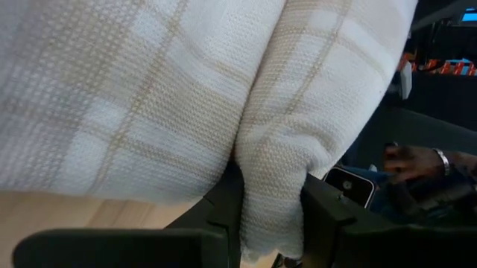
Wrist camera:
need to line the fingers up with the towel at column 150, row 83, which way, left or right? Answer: left
